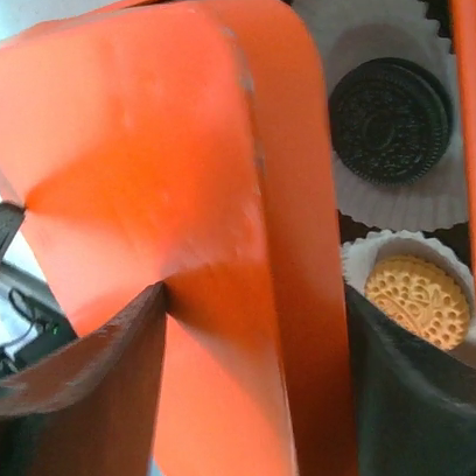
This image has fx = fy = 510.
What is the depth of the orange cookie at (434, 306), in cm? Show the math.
Physical span ≈ 4.7 cm
Edge pixels: (374, 266), (468, 328)
Span in pixels = √((468 − 374)² + (328 − 266)²) = 113 px
Depth = focal length × physical span / span in pixels = 510 × 4.7 / 113 = 21.2 cm
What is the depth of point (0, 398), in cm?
7.0
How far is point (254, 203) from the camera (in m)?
0.088
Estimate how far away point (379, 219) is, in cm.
22.1
